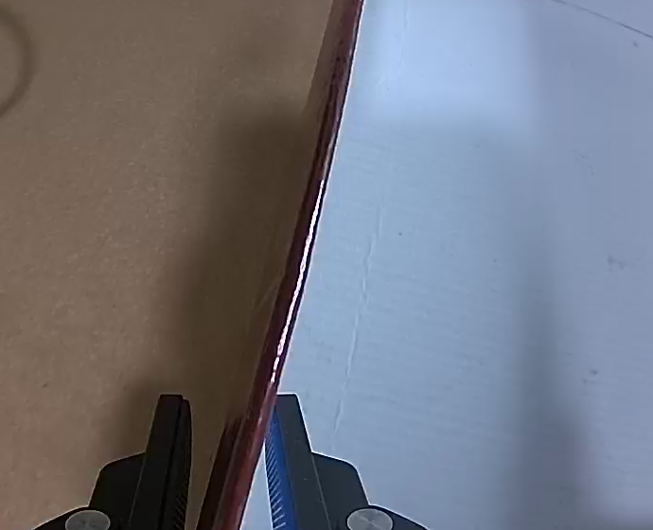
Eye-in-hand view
Prompt: Identify the one closer to the camera: the red box at (572,296) or the surface at (452,82).
Response: red box at (572,296)

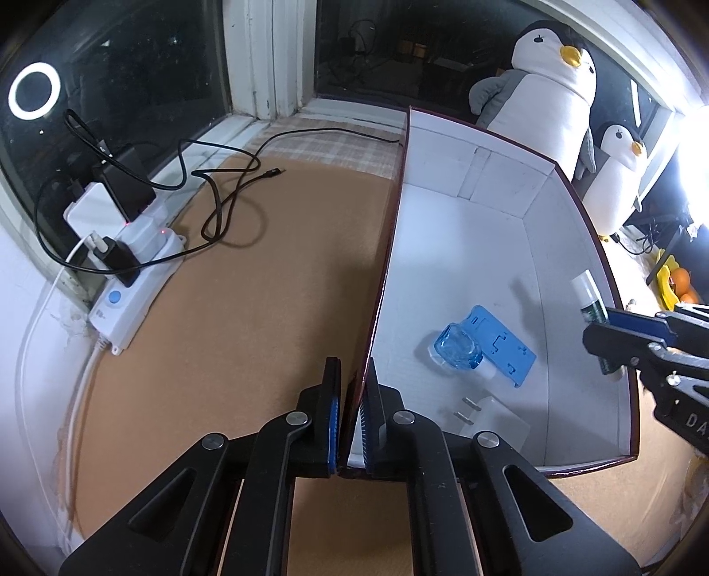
Prompt: Identify the one closer to the camera: the flat blue plastic stand at (500,346) or the white plug at (487,414).
Response: white plug

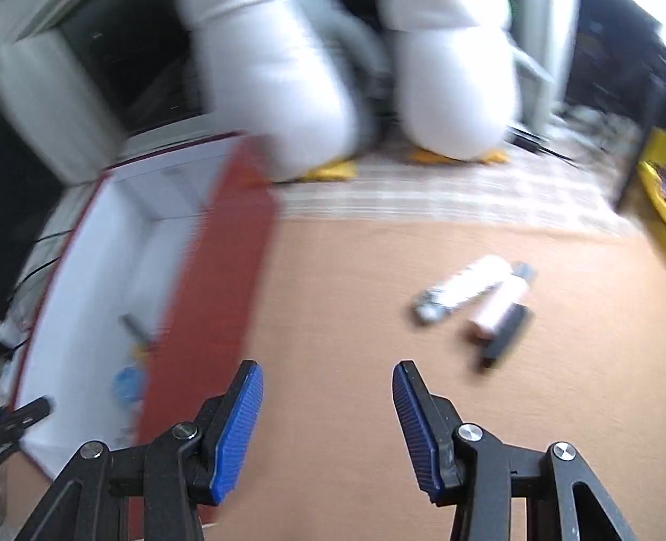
Prompt: Identify the one closer to the camera: the brown mat at (352,287) or the box at (213,260).
Response: box

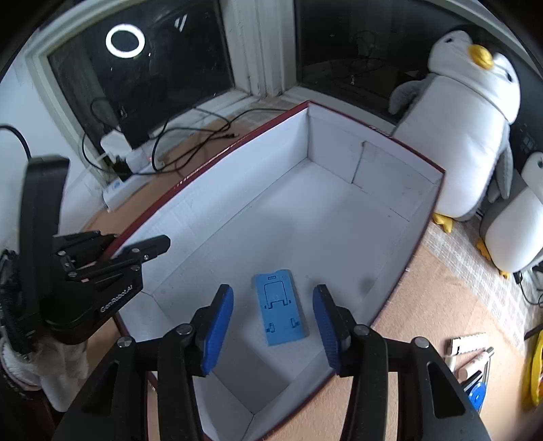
Prompt: Identify the one closer to the camera: the surface at (416,236) or the flat blue plastic stand at (282,312).
Response: surface at (416,236)

